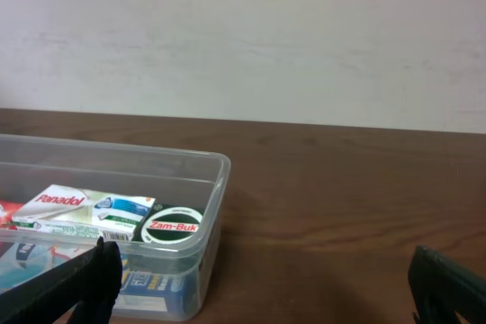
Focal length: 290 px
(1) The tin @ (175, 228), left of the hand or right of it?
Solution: left
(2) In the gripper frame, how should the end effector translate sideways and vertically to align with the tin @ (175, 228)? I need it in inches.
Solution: left 3.3 and down 3.8
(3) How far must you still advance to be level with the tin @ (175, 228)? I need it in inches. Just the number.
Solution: 5.8
